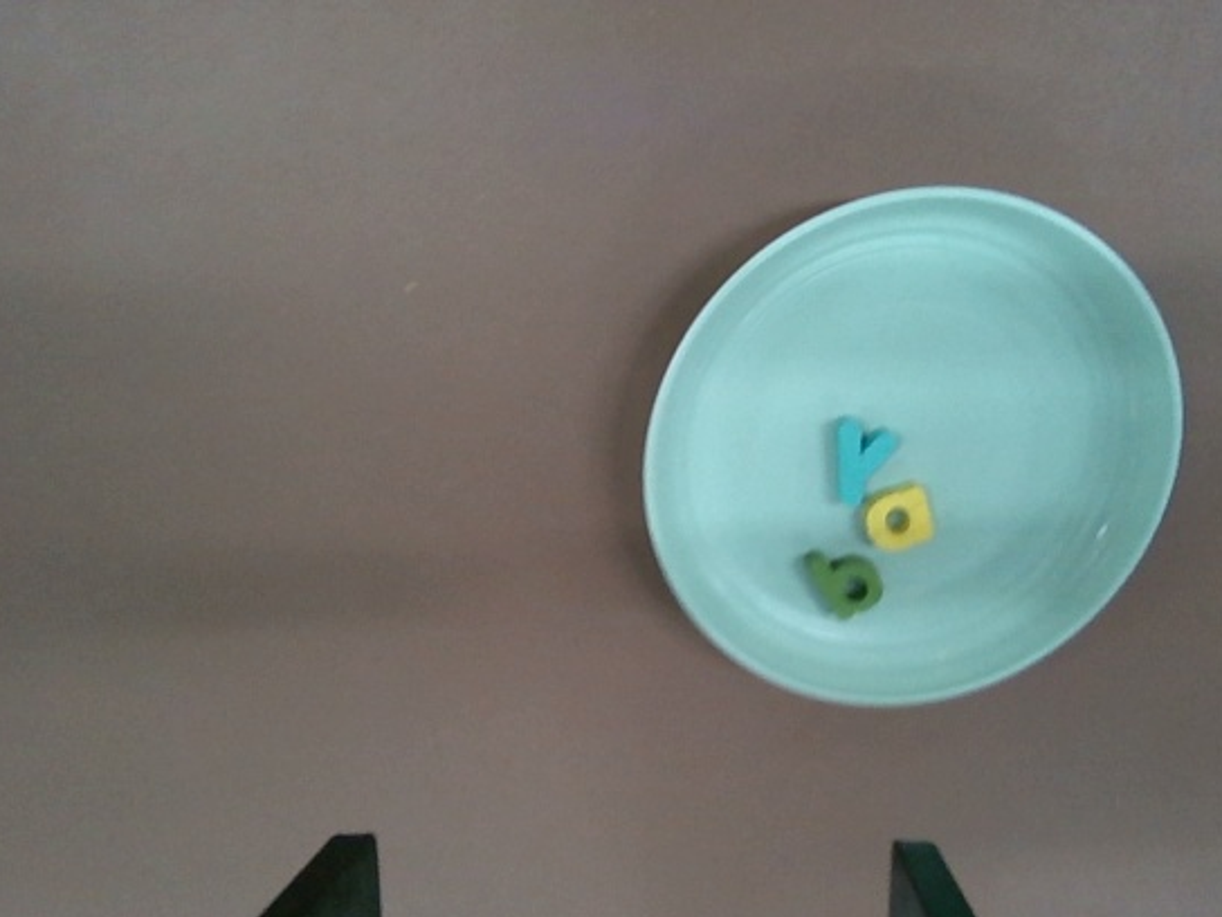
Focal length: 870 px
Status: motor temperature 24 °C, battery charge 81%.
Operator: Does the width of the green plate at (998, 315) exceed 10 cm? (yes/no)
Robot: Yes
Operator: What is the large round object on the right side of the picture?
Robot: A pale turquoise dish
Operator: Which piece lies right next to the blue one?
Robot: The yellow piece lies right next to the blue piece.
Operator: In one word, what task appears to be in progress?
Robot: Sorting
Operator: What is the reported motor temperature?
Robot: The reported motor temperature is 24 °C.
